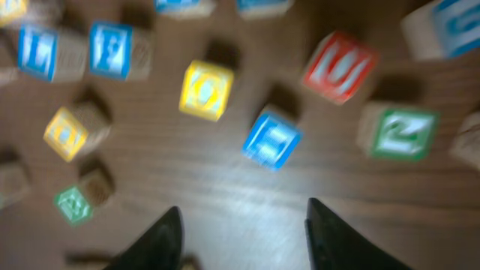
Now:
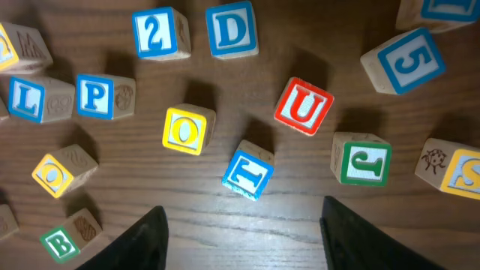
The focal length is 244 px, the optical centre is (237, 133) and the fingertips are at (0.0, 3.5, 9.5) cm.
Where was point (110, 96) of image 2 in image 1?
[127, 48]
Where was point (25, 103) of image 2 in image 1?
[35, 61]
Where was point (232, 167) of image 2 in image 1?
[254, 133]
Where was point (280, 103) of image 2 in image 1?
[312, 65]
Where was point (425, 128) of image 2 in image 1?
[470, 100]
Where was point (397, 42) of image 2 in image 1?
out of view
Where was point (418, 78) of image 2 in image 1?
[472, 41]
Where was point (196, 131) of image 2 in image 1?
[218, 92]
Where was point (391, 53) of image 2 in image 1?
[447, 9]
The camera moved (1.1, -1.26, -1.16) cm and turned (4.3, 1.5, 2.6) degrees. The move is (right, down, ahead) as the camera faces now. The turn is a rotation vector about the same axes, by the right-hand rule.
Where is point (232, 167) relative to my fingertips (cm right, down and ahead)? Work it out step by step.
Match in image 1: (254, 133)
Lens distortion: small
With the camera's turn undone = (254, 133) rotated by (-4.3, -1.5, -2.6) degrees = (248, 151)
Shift in x = 248 - 232 = 16 px
Pixels from centre = 248 - 237 = 11 px
Depth = (focal length · move right - pixels from centre · move ahead) / shift = (244 · 1.1 - 11 · (-1.16)) / 16 = (268.4 - (-12.76)) / 16 = 281.16 / 16 = 17.6 cm
Right of the camera = (x - centre x) · depth / focal length = (232 - 237) · 17.6 / 244 = -0.4 cm
Down from the camera = (y - centre y) · depth / focal length = (167 - 133) · 17.6 / 244 = 2.5 cm
Offset = (right, down, depth) - fingertips = (-0.4, 2.5, 17.6) - (0.0, 3.5, 9.5) = (-0.4, -1.0, 8.1) cm
Would the fingertips close on that exact spot? no
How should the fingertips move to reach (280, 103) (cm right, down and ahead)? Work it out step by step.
Match in image 1: (312, 65)
Lens distortion: small
With the camera's turn undone = (312, 65) rotated by (-4.3, -1.5, -2.6) degrees = (301, 82)
Shift in x = 301 - 280 = 21 px
Pixels from centre = 301 - 237 = 64 px
Depth = (focal length · move right - pixels from centre · move ahead) / shift = (244 · 1.1 - 64 · (-1.16)) / 21 = (268.4 - (-74.24)) / 21 = 342.64 / 21 = 16.3 cm
Right of the camera = (x - centre x) · depth / focal length = (280 - 237) · 16.3 / 244 = 2.9 cm
Down from the camera = (y - centre y) · depth / focal length = (103 - 133) · 16.3 / 244 = -2.0 cm
Offset = (right, down, depth) - fingertips = (2.9, -2.0, 16.3) - (0.0, 3.5, 9.5) = (2.9, -5.5, 6.8) cm
Would the fingertips close on that exact spot? no
